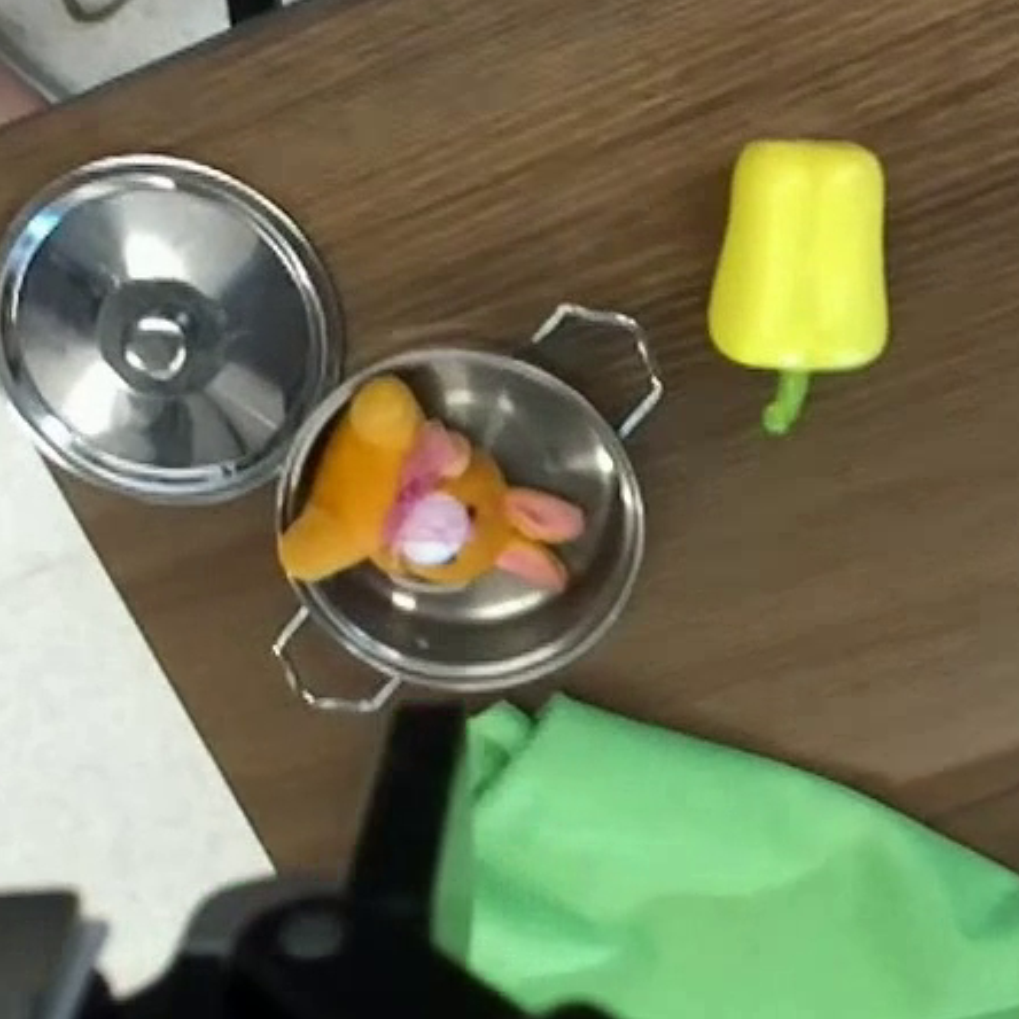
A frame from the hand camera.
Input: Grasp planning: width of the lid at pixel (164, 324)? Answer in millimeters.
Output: approx. 91 mm
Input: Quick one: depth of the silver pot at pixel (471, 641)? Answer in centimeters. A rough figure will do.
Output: approx. 50 cm
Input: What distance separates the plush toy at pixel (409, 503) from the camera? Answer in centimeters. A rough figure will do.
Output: approx. 44 cm
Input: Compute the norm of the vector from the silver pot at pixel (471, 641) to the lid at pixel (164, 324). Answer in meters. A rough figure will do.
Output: approx. 0.12 m
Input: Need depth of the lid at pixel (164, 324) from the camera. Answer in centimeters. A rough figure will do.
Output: approx. 46 cm
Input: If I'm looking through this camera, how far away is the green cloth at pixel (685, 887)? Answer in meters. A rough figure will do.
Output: approx. 0.53 m
